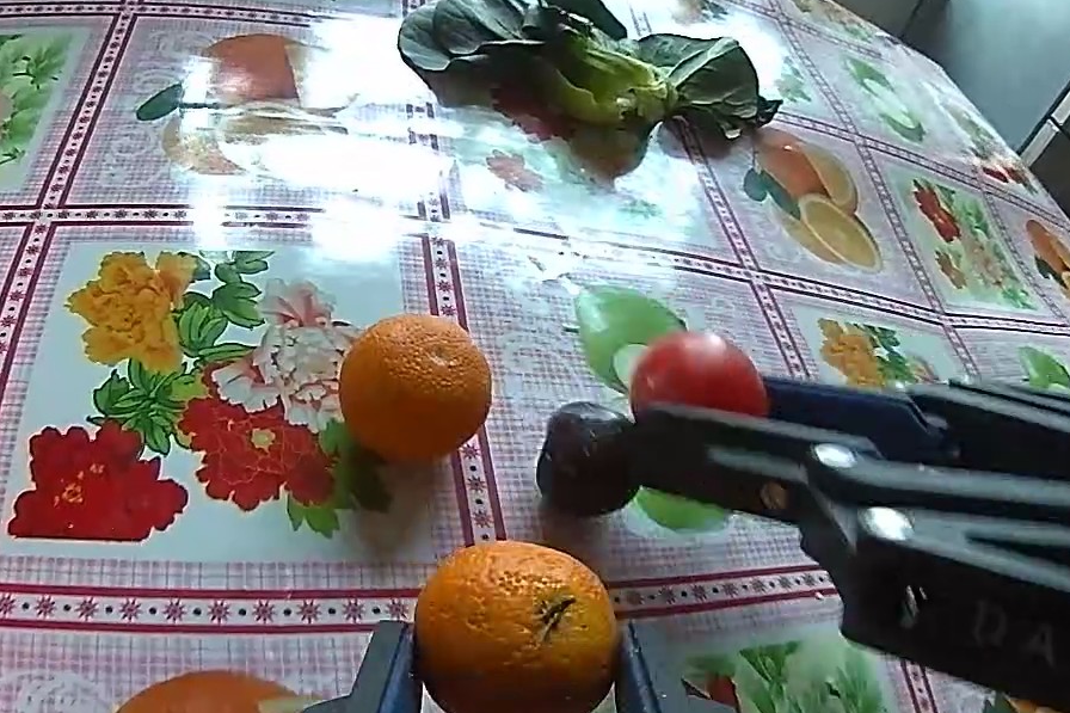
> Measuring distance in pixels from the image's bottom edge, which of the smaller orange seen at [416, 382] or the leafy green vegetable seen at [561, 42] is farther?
The leafy green vegetable
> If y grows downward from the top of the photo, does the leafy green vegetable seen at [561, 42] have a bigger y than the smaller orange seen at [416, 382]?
No
